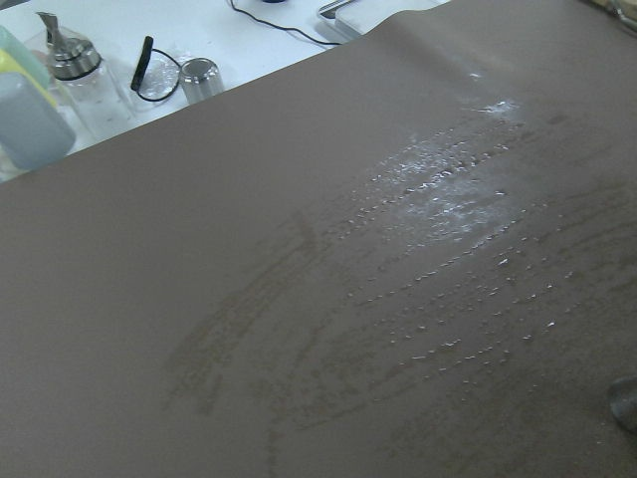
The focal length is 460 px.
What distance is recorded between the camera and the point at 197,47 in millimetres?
771

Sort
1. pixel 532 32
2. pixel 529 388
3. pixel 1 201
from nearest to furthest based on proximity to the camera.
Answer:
pixel 529 388
pixel 1 201
pixel 532 32

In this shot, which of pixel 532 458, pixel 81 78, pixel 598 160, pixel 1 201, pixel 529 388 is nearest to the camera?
pixel 532 458

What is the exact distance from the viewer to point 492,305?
0.34 meters

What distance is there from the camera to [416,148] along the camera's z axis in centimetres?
43.8

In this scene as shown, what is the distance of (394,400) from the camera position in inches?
12.04

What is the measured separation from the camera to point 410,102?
1.568 ft

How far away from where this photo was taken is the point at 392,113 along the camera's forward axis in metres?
0.47

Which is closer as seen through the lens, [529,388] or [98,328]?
[529,388]

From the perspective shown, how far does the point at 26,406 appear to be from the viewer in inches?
12.91

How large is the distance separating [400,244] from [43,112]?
403 mm

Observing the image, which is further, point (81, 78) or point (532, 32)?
point (532, 32)

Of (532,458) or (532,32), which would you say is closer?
(532,458)

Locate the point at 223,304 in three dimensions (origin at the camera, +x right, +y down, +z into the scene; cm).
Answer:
(-7.4, 4.9, 36.1)

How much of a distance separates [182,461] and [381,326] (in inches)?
6.32

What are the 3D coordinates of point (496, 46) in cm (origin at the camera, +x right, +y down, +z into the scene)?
(19.9, -22.0, 51.9)

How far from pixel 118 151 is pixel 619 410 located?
478mm

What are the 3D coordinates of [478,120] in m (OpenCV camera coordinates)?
(0.155, -0.118, 0.451)

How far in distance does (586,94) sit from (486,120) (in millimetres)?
108

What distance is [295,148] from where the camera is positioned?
0.45 m

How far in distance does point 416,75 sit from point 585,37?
0.20 m

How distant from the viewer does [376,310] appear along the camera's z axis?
0.34 m

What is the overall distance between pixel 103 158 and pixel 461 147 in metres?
0.35
